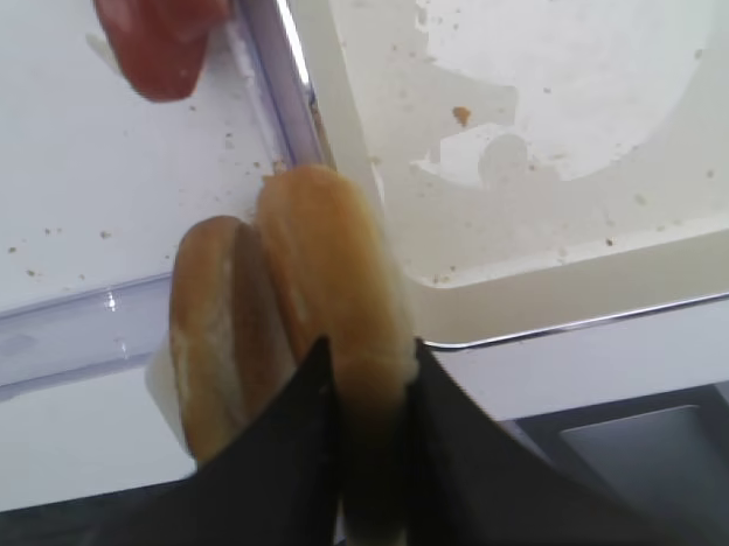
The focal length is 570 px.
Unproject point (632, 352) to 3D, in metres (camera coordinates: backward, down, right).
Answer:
(-0.226, 0.031, 0.104)

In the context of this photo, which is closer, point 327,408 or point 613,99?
point 327,408

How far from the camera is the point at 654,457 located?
0.39m

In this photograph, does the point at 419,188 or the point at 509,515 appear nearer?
the point at 509,515

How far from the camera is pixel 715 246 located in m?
0.19

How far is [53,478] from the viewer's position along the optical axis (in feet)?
0.86

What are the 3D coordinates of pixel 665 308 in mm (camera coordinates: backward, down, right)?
(-183, 11, 95)

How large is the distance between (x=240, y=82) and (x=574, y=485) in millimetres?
152

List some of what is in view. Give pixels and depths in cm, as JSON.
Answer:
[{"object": "tray", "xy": [553, 134], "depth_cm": 18.1}]

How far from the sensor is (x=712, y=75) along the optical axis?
171 mm

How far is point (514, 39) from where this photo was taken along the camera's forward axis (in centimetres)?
16.7

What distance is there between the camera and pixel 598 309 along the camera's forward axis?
18.8 centimetres

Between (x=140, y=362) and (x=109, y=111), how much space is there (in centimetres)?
9.9

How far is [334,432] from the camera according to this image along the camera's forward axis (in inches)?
3.74

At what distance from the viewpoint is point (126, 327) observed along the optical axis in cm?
22.0

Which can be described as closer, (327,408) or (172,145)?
(327,408)

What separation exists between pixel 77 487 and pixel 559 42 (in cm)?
26.6

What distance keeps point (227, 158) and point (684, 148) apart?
148 millimetres
